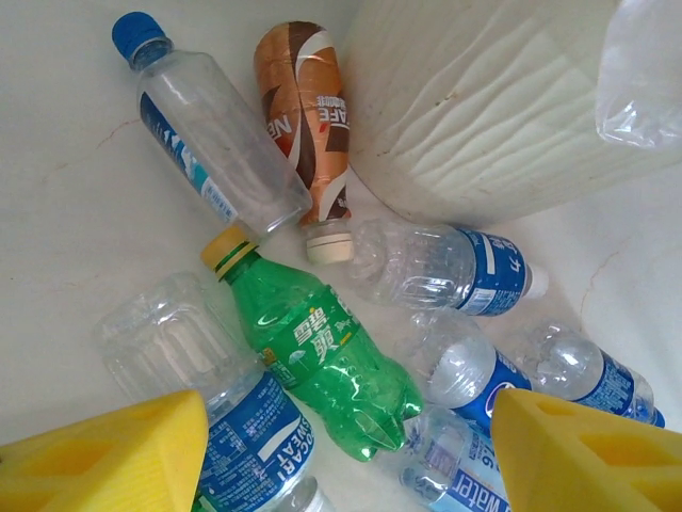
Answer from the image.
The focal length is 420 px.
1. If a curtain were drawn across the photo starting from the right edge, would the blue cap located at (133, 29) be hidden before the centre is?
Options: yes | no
no
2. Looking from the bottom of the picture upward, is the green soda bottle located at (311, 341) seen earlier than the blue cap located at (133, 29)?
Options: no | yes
yes
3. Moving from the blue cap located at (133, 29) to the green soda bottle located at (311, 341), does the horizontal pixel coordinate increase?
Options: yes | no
yes
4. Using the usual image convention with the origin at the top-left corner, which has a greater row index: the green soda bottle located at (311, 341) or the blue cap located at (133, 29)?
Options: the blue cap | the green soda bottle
the green soda bottle
